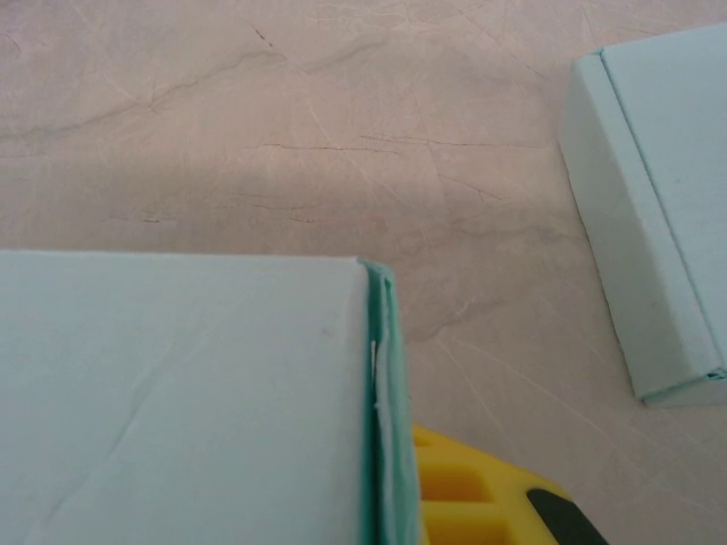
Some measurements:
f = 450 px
Q1. the depth at the spot at column 101, row 70?
A1. 250 mm

Q2. Which is closest to the camera between the spot at column 536, row 198 and the panel at column 182, row 397?
A2. the panel at column 182, row 397

Q3. From where this photo was taken, how far away is the spot at column 126, row 144?
A3. 223 mm

Q4. So how far away from us is the spot at column 127, row 288 in this picture?
A4. 75 mm

Q5. Compute the depth of the spot at column 687, row 492 in camera coordinates.
A5. 125 mm

